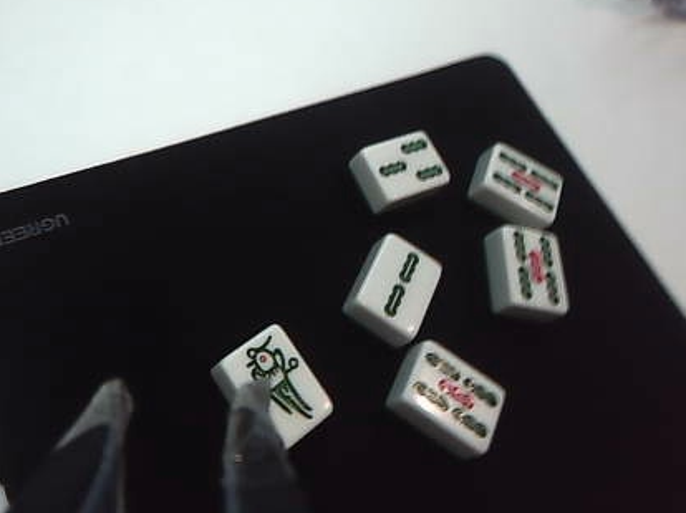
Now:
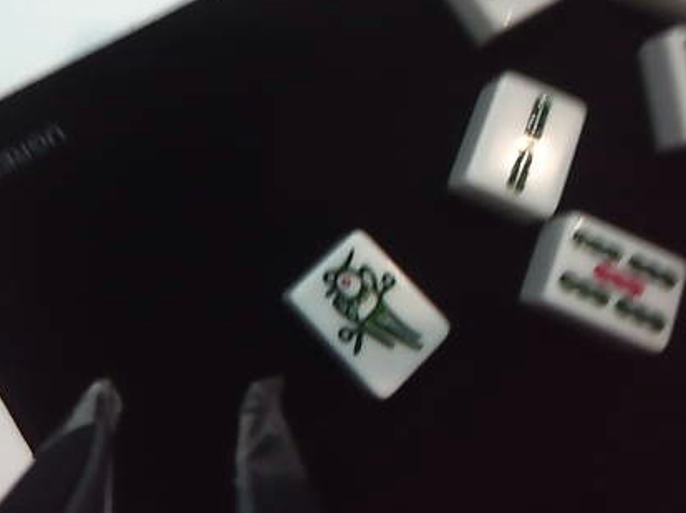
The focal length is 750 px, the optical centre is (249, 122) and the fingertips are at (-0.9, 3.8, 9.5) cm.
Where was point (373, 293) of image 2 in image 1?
[281, 370]
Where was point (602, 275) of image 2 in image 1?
[444, 388]
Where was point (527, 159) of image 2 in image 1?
[399, 295]
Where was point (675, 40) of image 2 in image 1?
[507, 232]
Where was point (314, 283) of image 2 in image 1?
[239, 356]
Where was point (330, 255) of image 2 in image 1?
[253, 337]
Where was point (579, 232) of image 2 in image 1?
[430, 353]
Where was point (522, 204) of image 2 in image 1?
[393, 325]
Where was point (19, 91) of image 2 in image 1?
[44, 181]
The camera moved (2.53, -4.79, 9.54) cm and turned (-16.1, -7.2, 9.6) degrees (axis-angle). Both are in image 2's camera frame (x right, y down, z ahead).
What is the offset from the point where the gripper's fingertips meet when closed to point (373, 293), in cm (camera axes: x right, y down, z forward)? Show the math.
Match in image 1: (281, 370)
Lens distortion: small
Without the rotation = (281, 370) rotated by (16.1, 7.2, -9.6) degrees = (395, 137)
Parallax in y = 137 - 293 = -156 px
Pixels from centre = 137 - 122 = 15 px
Depth = (focal length × move down - pixels from centre × move ahead) / parallax = (750 × (-4.79) - 15 × 9.54) / (-156) = (-3592.5 - 143.1) / (-156) = -3735.6 / (-156) = 23.9 cm
Right of the camera = (x - centre x) × depth / focal length = (373 - 249) × 23.9 / 750 = 4.0 cm
Down from the camera = (y - centre y) × depth / focal length = (293 - 122) × 23.9 / 750 = 5.4 cm
Offset = (right, down, depth) - fingertips = (4.0, 5.4, 23.9) - (-0.9, 3.8, 9.5) = (4.9, 1.6, 14.4) cm
Is that point where the fingertips would close? no
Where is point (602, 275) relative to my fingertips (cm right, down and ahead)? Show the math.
Match in image 1: (444, 388)
Lens distortion: small
Without the rotation = (444, 388) rotated by (16.1, 7.2, -9.6) degrees = (560, 131)
Parallax in y = 131 - 275 = -144 px
Pixels from centre = 131 - 122 = 9 px
Depth = (focal length × move down - pixels from centre × move ahead) / parallax = (750 × (-4.79) - 9 × 9.54) / (-144) = (-3592.5 - 85.86) / (-144) = -3678.36 / (-144) = 25.5 cm
Right of the camera ≈ 11.9 cm
Down from the camera ≈ 5.2 cm
Offset = (right, down, depth) - fingertips = (11.9, 5.2, 25.5) - (-0.9, 3.8, 9.5) = (12.8, 1.4, 16.0) cm
Is that point where the fingertips would close? no
